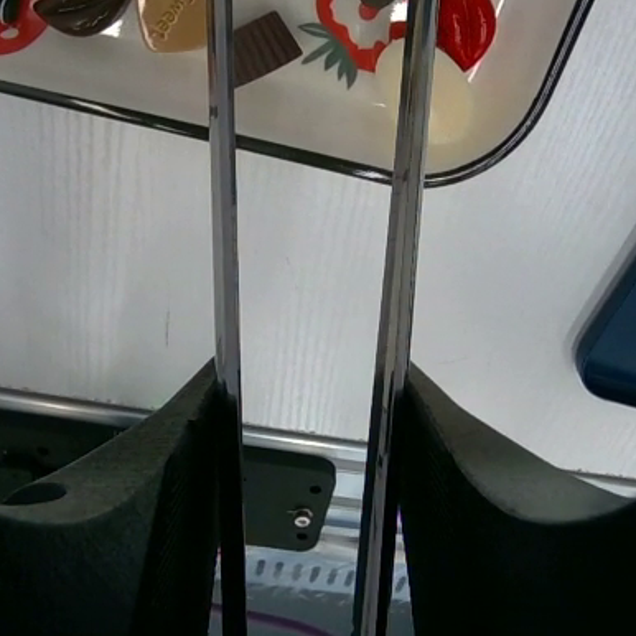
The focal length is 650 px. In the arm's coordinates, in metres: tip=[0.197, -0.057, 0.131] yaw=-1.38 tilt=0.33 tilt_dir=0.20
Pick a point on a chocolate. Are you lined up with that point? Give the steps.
Chocolate: pixel (84, 0)
Where the gripper would land: (313, 178)
Offset right in the image ≈ -0.073 m
Offset up in the image ≈ 0.066 m
Image right, in the arm's axes = (cos(yaw), sin(yaw)) = (cos(-1.38), sin(-1.38)) = (0.190, -0.982)
Image up, in the arm's axes = (-sin(yaw), cos(yaw)) = (0.982, 0.190)
Move = offset right × image right + offset up × image up = -0.073 × (0.190, -0.982) + 0.066 × (0.982, 0.190) = (0.051, 0.084) m
Goal = tip + move = (0.197, -0.057) + (0.051, 0.084) = (0.248, 0.027) m
Distance to move = √(0.051² + 0.084²) = 0.098 m
Lined up (within 0.02 m)? 0.098 ≥ 0.02, so no
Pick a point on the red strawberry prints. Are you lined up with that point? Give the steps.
Red strawberry prints: pixel (447, 10)
Where the gripper would land: (313, 178)
Offset right in the image ≈ 0.045 m
Offset up in the image ≈ 0.063 m
Image right, in the arm's axes = (cos(yaw), sin(yaw)) = (cos(-1.38), sin(-1.38)) = (0.190, -0.982)
Image up, in the arm's axes = (-sin(yaw), cos(yaw)) = (0.982, 0.190)
Move = offset right × image right + offset up × image up = 0.045 × (0.190, -0.982) + 0.063 × (0.982, 0.190) = (0.070, -0.032) m
Goal = tip + move = (0.197, -0.057) + (0.070, -0.032) = (0.267, -0.089) m
Distance to move = √(0.070² + (-0.032)²) = 0.077 m
Lined up (within 0.02 m)? 0.077 ≥ 0.02, so no
